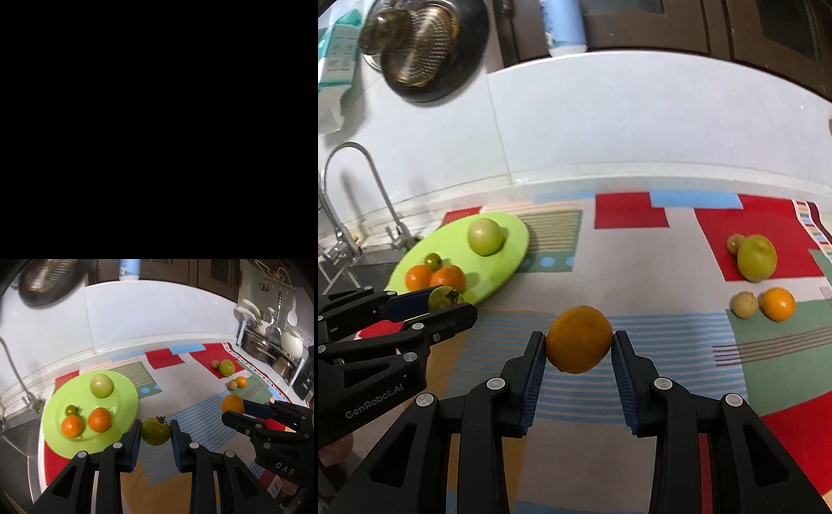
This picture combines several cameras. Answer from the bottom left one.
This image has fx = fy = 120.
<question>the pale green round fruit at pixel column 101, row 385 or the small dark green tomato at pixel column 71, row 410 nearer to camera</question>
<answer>The small dark green tomato.</answer>
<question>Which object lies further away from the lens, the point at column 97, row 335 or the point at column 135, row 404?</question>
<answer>The point at column 97, row 335.</answer>
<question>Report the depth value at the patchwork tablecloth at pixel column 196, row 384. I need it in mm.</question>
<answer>286 millimeters.</answer>
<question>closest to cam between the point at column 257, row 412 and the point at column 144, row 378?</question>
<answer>The point at column 257, row 412.</answer>
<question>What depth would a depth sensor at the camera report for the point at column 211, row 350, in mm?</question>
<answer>425 millimeters.</answer>
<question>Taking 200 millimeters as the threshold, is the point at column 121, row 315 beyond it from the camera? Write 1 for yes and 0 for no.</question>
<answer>1</answer>
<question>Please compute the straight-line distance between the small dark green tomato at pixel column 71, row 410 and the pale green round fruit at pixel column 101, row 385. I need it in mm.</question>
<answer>79 millimeters.</answer>
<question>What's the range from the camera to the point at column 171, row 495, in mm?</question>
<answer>120 millimeters.</answer>
